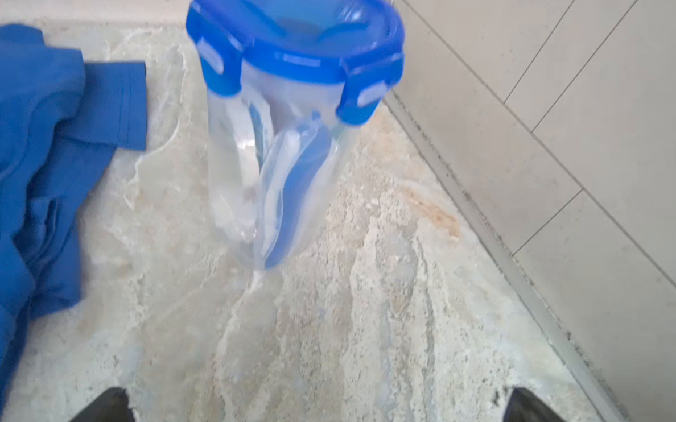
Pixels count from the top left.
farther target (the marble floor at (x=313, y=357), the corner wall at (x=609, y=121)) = the corner wall
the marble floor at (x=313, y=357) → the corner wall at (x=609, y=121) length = 25.7 cm
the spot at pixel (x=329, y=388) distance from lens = 21.4 cm
